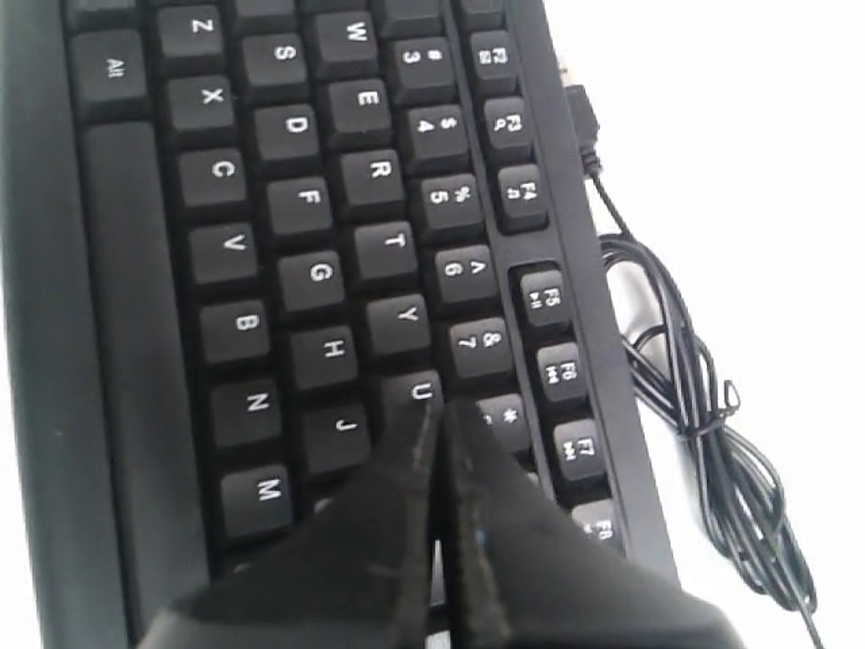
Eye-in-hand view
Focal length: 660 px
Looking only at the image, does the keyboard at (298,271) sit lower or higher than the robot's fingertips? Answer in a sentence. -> The keyboard at (298,271) is higher in the image.
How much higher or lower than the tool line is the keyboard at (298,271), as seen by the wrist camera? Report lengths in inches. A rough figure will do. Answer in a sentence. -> The keyboard at (298,271) is 1in up.
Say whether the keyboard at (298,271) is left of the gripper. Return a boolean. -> True
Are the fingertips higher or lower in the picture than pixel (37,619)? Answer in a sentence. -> In the picture, the fingertips appear higher than pixel (37,619).
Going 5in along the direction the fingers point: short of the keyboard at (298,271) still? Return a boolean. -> False
